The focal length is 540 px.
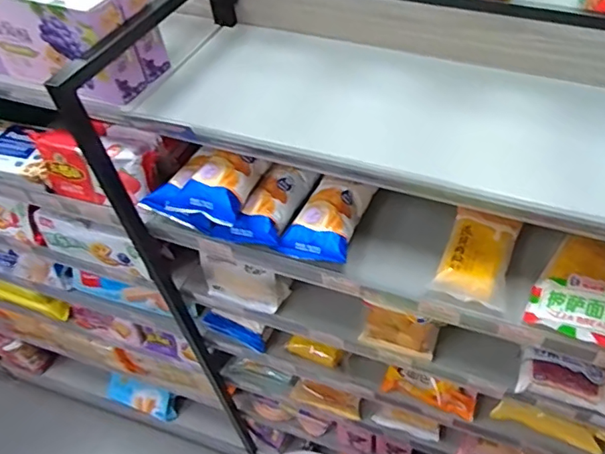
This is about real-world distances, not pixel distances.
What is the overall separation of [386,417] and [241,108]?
0.708m

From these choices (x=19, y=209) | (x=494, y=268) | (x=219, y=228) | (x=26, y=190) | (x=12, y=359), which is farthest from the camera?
(x=12, y=359)

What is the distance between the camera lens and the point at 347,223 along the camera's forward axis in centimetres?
74.4

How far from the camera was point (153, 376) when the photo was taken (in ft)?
4.807

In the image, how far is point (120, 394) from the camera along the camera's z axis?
1696mm

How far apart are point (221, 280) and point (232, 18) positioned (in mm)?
434

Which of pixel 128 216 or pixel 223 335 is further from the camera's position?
pixel 223 335

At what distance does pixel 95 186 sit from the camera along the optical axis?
2.758 feet

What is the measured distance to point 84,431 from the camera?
1.816 meters

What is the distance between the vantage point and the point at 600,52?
692 mm

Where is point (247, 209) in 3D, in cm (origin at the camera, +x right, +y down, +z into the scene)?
(-7.3, -2.6, 77.2)

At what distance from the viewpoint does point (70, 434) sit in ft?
5.981

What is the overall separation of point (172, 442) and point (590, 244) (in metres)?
1.468

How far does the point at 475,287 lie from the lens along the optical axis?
67.3cm

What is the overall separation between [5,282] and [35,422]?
2.551ft

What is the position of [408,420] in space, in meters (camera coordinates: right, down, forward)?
(0.216, 0.385, 1.074)

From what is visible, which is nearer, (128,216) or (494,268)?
(494,268)

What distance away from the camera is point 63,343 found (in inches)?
58.21

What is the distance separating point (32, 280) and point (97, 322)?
167mm

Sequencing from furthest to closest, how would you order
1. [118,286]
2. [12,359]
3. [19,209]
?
[12,359]
[118,286]
[19,209]

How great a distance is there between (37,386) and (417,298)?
153.8 centimetres

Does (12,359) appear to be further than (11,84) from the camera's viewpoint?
Yes

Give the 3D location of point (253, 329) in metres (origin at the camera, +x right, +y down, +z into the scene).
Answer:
(-0.085, 0.191, 1.042)
